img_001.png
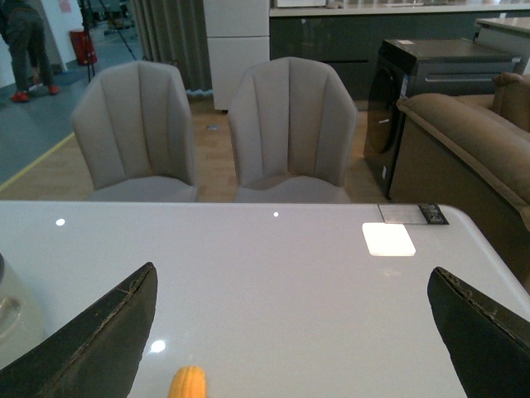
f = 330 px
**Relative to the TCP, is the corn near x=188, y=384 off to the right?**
nope

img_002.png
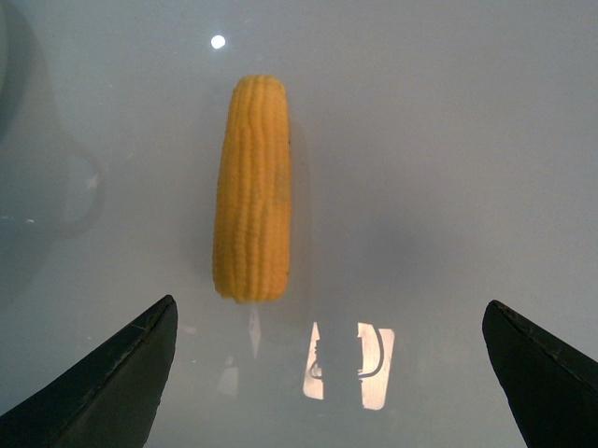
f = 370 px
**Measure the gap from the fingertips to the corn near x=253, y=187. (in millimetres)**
144

